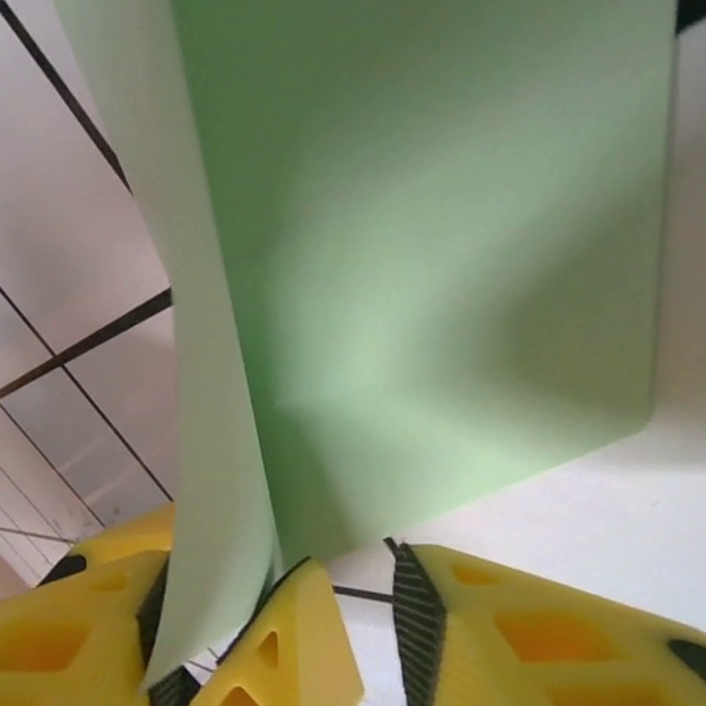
How far is it, along the gripper's heading, from the fingertips to the paper seen at [431, 144], in mm? Digits only. 16
What's the planar correction from the current tool axis to the paper seen at [431, 144], in mm? Digits only. Count right and down as positive. (18, -60)
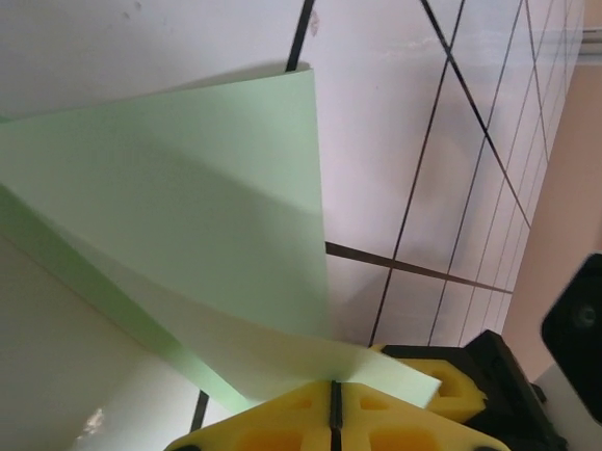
How far is it, along the gripper's heading, from the fingertips to the mint-green paper sheet seen at [169, 205], in mm? Digits only. 10
What's the planar correction from the current tool axis to the mint-green paper sheet seen at [169, 205], in mm? Digits only. Positive means right and down. (-34, -44)
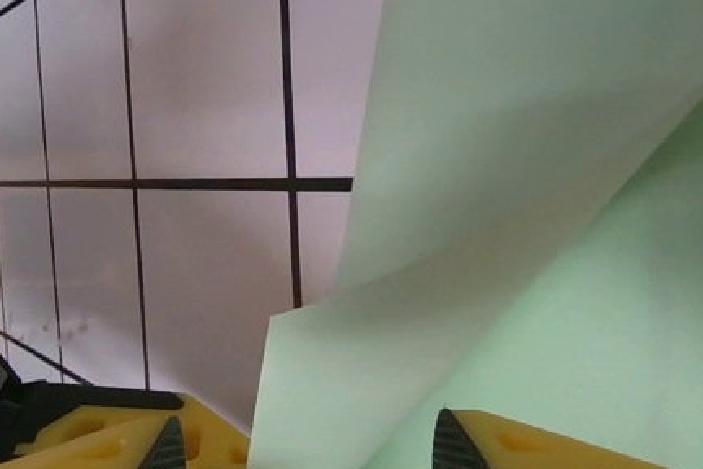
How far is it, along the gripper's heading, from the fingertips to the paper seen at [615, 326], in mm? Digits only. 30
